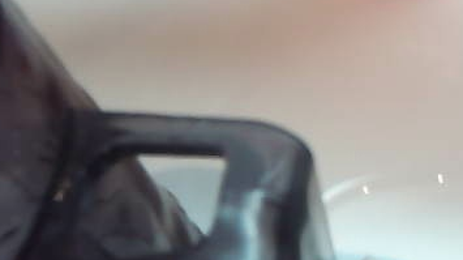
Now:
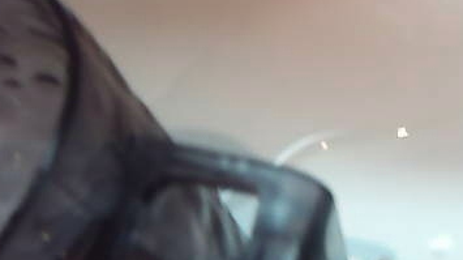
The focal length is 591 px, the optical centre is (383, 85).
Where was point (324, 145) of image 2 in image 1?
[365, 190]
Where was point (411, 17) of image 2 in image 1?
[454, 56]
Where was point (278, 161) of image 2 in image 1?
hidden
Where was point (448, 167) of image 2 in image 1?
out of view
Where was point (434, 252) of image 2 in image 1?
out of view
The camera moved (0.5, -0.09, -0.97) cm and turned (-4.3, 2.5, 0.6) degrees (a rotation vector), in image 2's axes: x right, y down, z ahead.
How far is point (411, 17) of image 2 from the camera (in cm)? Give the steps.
Match in image 1: (454, 56)
Lens distortion: small
With the camera's turn undone = (454, 56) rotated by (4.3, -2.5, -0.6) degrees = (428, 11)
Shift in x = 428 - 411 = 17 px
Pixels from centre = 428 - 383 = 45 px
Depth = (focal length · move right - pixels from centre · move ahead) / shift = (591 · 0.5 - 45 · (-0.97)) / 17 = (295.5 - (-43.65)) / 17 = 339.15 / 17 = 19.9 cm
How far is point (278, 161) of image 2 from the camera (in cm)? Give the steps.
Match in image 1: hidden, so can't triangulate
Depth ≈ 18.2 cm
